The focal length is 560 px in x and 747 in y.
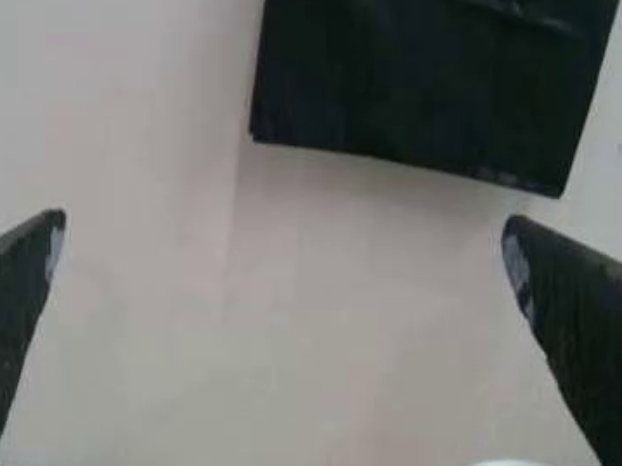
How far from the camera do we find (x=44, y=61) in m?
0.463

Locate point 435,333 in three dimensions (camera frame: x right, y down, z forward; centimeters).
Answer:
(13.8, 8.5, 65.8)

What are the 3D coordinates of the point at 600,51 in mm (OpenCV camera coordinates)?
(258, -123, 543)

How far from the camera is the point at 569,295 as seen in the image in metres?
0.114

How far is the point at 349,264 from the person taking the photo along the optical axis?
1.979 ft

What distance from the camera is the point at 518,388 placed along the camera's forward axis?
2.331 feet

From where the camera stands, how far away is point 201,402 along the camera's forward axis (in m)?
0.630

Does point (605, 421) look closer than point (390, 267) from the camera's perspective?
Yes

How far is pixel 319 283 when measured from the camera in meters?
0.605

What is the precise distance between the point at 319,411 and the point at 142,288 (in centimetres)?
23.9

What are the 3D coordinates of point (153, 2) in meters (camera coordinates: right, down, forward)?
(-0.135, -0.148, 0.467)

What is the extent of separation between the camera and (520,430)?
2.417 ft

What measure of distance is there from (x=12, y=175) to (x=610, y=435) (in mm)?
514

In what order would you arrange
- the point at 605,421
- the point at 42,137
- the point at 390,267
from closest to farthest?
the point at 605,421 → the point at 42,137 → the point at 390,267

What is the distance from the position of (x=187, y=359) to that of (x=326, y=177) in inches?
8.39

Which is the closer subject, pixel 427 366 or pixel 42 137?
pixel 42 137

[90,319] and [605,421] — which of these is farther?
[90,319]

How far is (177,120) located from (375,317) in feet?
0.898

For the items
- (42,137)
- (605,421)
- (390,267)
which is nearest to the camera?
(605,421)

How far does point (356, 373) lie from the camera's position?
65.7cm

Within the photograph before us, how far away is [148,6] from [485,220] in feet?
1.246

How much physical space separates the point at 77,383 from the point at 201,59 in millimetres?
302

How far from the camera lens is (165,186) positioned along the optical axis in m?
0.528
